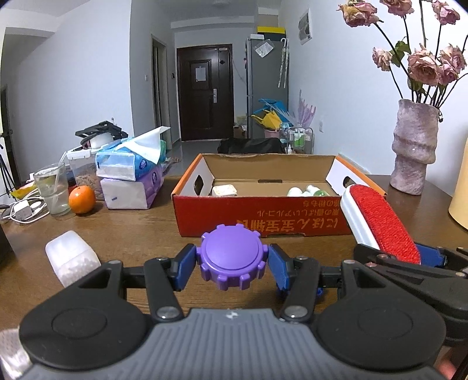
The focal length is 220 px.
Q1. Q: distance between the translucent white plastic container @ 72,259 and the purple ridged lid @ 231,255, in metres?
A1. 0.219 metres

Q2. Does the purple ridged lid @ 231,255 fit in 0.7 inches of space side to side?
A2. no

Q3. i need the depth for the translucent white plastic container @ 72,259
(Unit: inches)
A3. 8.4 inches

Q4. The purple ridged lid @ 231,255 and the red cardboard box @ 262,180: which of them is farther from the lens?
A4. the red cardboard box

